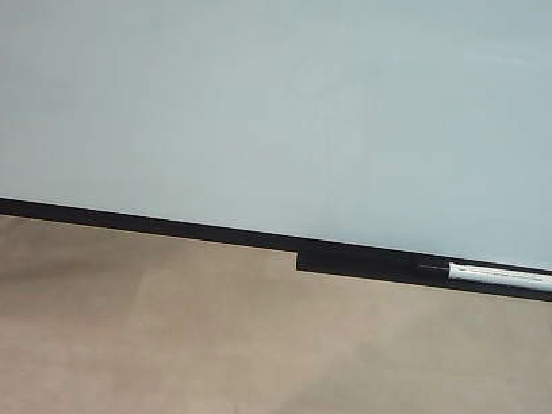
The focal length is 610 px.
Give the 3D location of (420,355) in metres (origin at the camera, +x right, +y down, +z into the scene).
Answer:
(0.350, 0.362, 1.461)

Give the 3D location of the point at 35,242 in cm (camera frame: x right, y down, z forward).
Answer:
(-63.9, 9.7, 174.0)

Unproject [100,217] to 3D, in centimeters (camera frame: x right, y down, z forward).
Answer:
(-15.3, 0.9, 56.3)

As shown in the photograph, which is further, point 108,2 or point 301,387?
point 301,387

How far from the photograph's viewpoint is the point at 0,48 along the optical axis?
500 mm

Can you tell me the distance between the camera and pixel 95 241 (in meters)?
1.772

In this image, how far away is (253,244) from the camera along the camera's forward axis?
56.5cm

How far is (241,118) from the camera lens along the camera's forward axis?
0.511 metres

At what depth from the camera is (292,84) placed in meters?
0.494

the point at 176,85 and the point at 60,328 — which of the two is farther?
the point at 60,328

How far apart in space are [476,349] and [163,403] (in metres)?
0.761

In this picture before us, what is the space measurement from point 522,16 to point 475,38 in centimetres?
3.8

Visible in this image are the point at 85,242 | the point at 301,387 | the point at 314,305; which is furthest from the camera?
the point at 85,242

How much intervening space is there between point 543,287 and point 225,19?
36.3cm

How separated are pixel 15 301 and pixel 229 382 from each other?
560 mm

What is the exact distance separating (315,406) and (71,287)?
691 mm

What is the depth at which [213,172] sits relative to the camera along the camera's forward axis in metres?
0.536

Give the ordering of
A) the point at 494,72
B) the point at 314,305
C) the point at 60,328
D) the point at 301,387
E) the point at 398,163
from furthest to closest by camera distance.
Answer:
the point at 314,305
the point at 60,328
the point at 301,387
the point at 398,163
the point at 494,72

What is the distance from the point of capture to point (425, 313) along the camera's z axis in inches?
63.17

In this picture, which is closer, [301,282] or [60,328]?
[60,328]

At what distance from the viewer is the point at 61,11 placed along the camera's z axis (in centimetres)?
48.4

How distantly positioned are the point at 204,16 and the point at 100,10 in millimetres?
77

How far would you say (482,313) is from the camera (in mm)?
1623
